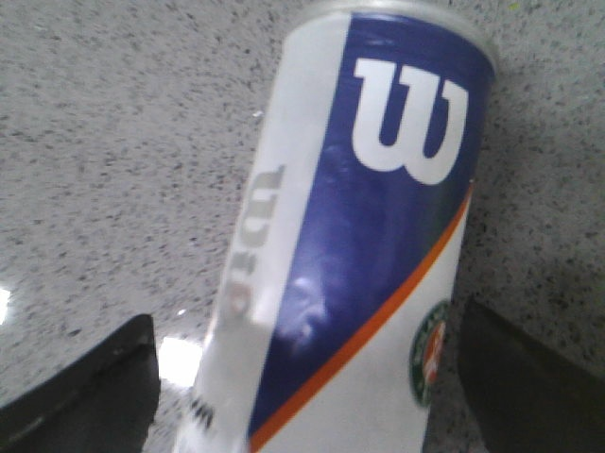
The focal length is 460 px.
* **jaw alignment to the can @ (x=322, y=346):** 3 mm right and 2 mm down
* **sensor-to-can @ (x=322, y=346) distance:** 118 mm
